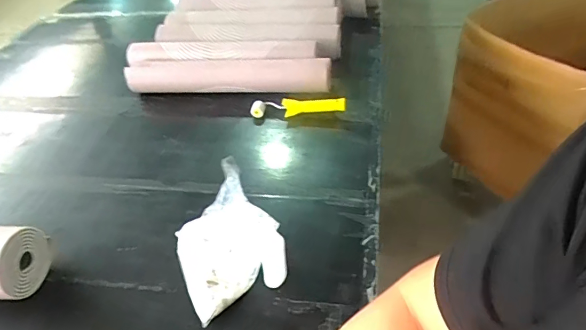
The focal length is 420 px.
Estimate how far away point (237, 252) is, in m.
0.571
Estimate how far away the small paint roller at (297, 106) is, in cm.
92.9
